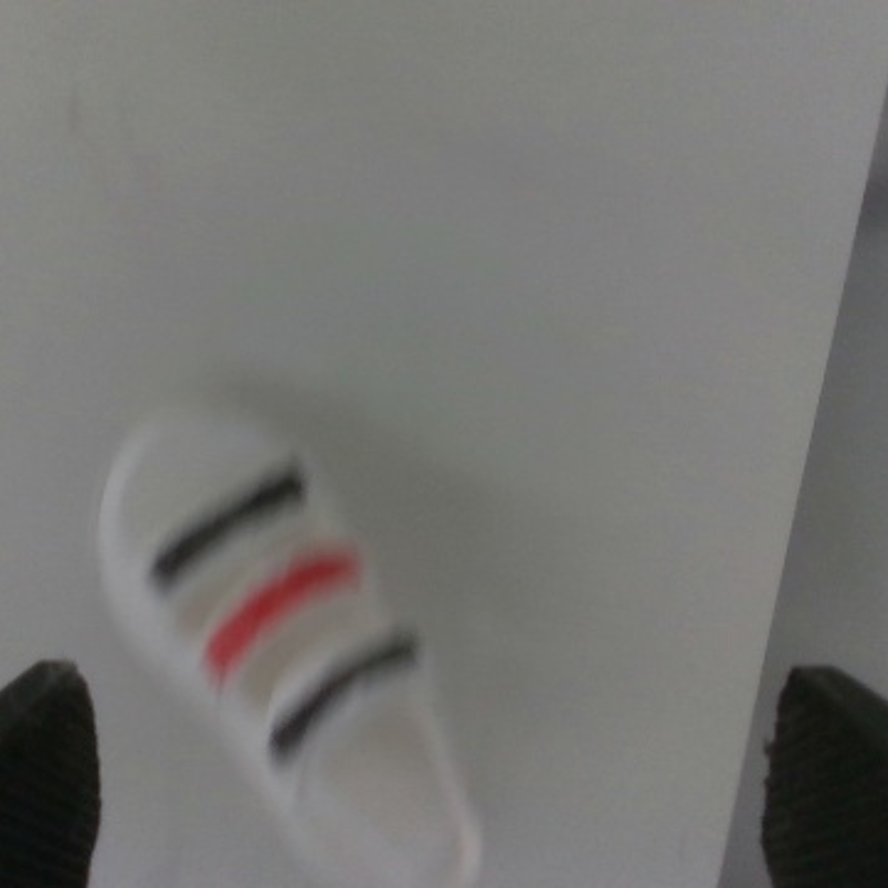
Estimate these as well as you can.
Estimate the distance from the fingertips to the shoe @ (279,635). Answer in centimeters. 11.9 centimeters
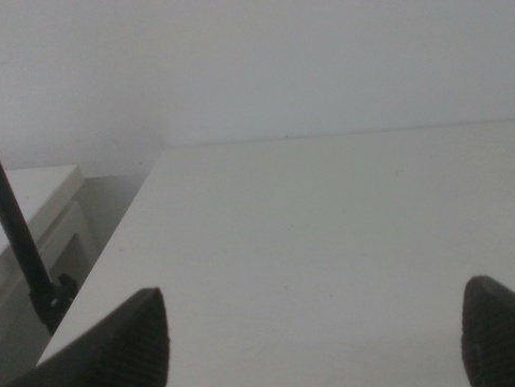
Estimate the distance from the fingertips to the thin black rod @ (4,204). Answer in centimeters. 39.9 centimeters
